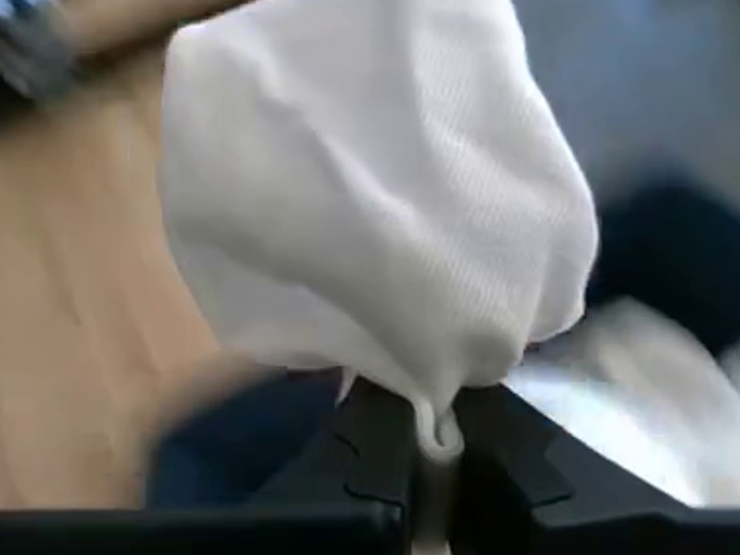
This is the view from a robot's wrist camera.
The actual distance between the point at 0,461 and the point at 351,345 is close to 51 cm.
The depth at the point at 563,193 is 10 cm.
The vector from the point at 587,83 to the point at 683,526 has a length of 191 cm.
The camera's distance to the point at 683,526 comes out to 4 cm.
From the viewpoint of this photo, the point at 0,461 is 50 cm away.
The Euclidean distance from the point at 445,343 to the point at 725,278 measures 25 cm.
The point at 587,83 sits 177 cm from the camera.
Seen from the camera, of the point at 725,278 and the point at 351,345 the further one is the point at 725,278.
